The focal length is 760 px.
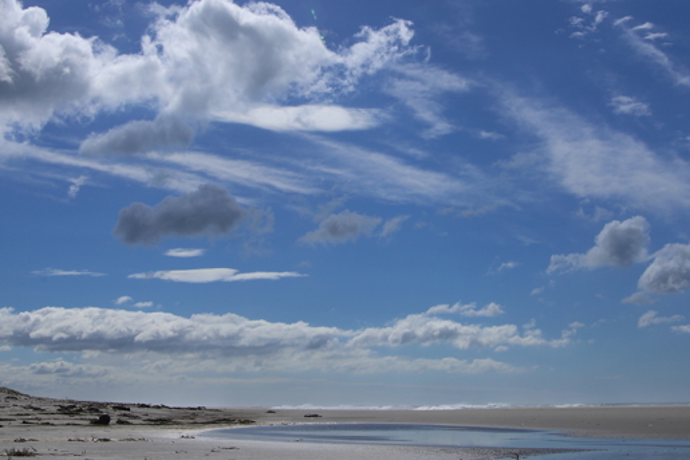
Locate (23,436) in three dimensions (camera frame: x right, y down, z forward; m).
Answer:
(-16.82, 10.71, 42.24)

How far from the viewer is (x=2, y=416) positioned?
60.5 meters

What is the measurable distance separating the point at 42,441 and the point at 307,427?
34.8 metres

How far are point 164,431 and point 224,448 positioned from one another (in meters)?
16.0

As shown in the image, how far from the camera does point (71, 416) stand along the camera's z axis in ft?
222

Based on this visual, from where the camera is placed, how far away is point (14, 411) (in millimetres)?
69133

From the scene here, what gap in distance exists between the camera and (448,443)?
157 feet

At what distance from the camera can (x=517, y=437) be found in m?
52.3

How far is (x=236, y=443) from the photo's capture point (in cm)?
4504

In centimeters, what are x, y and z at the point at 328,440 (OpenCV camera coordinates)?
(-92, 1317, 5005)

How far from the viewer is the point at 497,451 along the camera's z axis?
132ft

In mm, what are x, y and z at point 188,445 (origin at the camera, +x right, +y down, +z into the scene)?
(-8005, 11006, 41159)

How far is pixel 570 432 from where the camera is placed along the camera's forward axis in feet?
187

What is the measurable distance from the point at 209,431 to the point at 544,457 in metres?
29.9

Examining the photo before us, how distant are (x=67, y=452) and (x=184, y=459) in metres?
5.33

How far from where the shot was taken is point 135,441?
4210 centimetres
